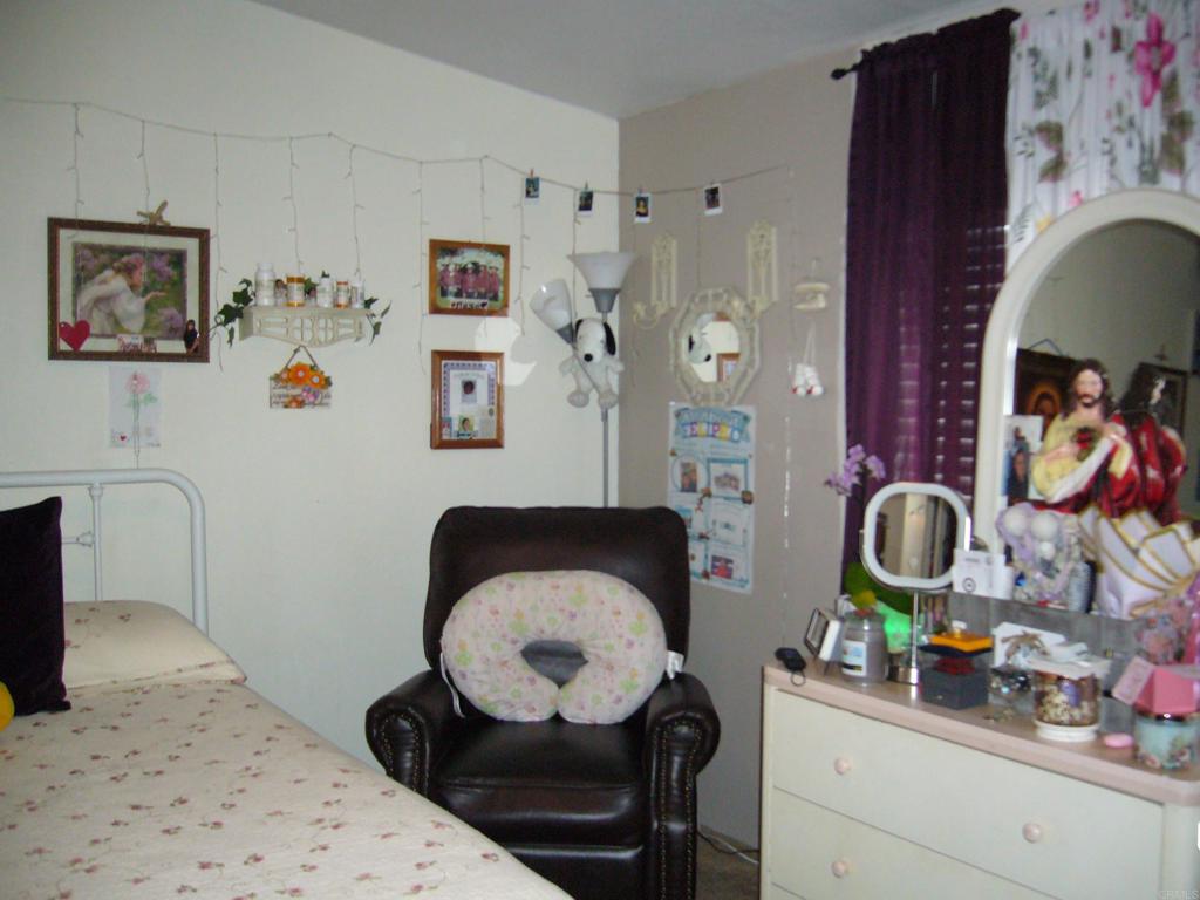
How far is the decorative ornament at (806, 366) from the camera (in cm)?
355.3
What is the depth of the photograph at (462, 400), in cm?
404.2
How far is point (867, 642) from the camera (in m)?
2.810
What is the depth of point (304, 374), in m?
3.707
